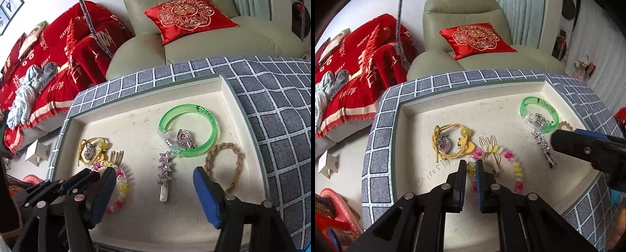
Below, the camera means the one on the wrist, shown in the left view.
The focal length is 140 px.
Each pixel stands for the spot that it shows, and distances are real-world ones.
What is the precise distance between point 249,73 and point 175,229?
274mm

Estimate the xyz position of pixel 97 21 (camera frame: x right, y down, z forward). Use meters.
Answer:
(-0.483, -0.892, 0.875)

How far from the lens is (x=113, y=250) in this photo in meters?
0.101

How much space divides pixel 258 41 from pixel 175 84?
53.0 cm

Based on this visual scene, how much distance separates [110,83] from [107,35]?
30.84 inches

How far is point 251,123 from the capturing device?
0.160m

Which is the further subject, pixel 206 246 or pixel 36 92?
pixel 36 92

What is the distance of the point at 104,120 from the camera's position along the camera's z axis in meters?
0.257

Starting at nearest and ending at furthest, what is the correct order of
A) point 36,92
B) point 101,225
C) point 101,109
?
point 101,225
point 101,109
point 36,92

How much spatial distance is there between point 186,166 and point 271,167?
10.9 cm

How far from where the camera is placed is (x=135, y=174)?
0.174 m

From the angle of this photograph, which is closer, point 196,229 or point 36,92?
point 196,229

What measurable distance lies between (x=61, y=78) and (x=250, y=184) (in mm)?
1135

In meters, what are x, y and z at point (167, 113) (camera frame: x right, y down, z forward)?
(0.016, -0.017, 0.192)

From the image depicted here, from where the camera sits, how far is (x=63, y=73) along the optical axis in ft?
3.077

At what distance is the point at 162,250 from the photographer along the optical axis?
9.3cm

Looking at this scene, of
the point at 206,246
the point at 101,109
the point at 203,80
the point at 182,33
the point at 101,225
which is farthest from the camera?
the point at 182,33

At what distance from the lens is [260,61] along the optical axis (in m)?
0.214

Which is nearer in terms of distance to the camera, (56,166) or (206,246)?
(206,246)

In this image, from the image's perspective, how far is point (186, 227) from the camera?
0.120m

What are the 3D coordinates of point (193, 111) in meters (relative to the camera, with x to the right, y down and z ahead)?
(0.054, -0.021, 0.195)

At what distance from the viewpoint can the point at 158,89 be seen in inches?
8.22

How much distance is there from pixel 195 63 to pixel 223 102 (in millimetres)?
120
